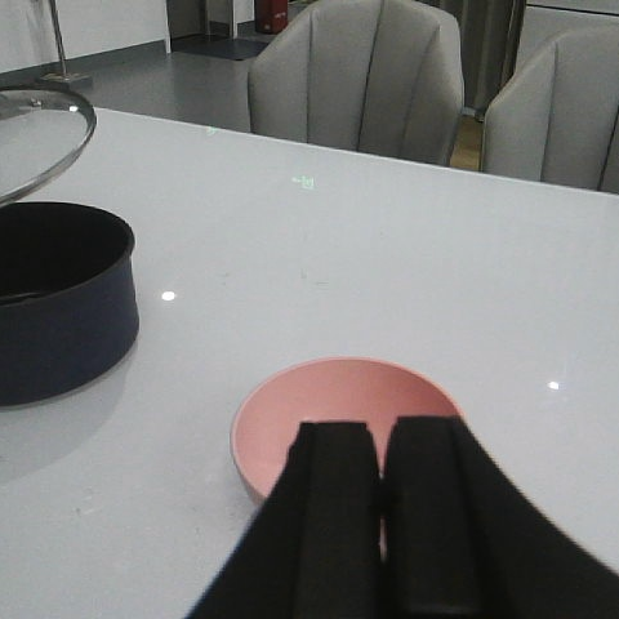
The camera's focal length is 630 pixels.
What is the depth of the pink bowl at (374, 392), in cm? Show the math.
Actual size ≈ 13.6 cm
Opposite edges: (231, 447), (433, 384)
Apparent size = √((433 - 231)² + (447 - 384)²) = 212 px
Depth = focal length × actual size / apparent size = 630 × 13.6 / 212 = 40.4 cm
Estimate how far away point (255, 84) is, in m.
1.334
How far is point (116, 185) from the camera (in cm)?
81.0
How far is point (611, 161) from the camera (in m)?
1.242
